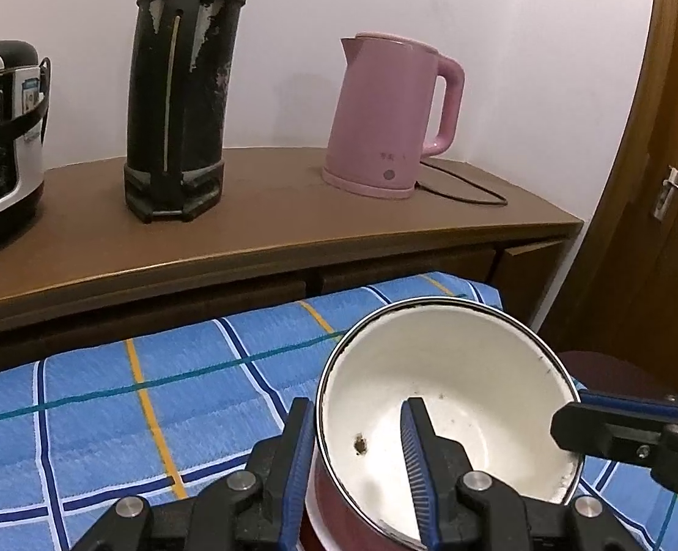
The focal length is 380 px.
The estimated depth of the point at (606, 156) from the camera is 25 inches.
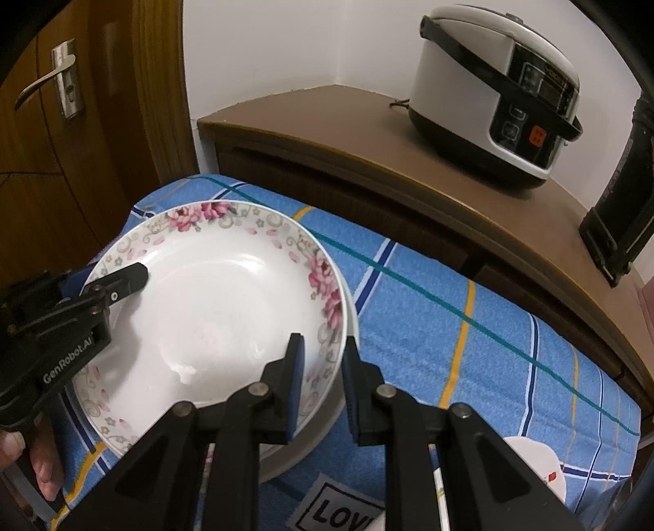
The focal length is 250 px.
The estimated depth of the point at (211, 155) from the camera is 12 inches.
